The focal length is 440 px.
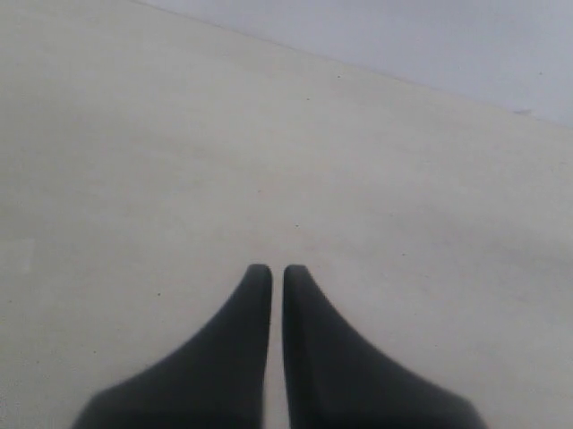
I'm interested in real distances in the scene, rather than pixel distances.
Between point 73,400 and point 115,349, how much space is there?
3.2 cm

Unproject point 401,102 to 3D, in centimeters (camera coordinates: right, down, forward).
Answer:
(15.3, -12.1, 57.9)

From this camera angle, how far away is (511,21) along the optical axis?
0.567m

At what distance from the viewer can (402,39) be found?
60.0cm

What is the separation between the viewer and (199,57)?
0.535 meters

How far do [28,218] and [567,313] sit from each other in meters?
0.413

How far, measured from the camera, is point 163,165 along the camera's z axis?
0.373m

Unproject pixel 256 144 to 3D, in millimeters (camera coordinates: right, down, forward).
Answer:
(-28, -49, 429)

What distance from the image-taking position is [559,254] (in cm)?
41.5

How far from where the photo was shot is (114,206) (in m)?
0.326

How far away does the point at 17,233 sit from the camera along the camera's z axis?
11.37 inches

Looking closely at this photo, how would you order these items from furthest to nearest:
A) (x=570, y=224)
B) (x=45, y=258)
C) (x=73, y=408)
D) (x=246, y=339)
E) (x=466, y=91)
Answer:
(x=466, y=91) → (x=570, y=224) → (x=45, y=258) → (x=73, y=408) → (x=246, y=339)

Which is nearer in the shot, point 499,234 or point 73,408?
point 73,408

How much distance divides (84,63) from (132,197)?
0.678ft

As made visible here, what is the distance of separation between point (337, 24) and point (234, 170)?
0.316m

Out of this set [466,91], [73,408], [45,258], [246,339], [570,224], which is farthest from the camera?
[466,91]

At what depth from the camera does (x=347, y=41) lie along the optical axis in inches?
24.08

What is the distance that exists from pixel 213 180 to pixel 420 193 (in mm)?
204

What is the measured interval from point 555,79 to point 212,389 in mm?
693

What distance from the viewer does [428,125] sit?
54.7 cm

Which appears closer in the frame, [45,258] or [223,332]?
[223,332]

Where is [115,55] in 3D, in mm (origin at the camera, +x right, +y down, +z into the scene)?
(-186, -153, 488)

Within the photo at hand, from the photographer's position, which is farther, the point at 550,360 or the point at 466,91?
the point at 466,91
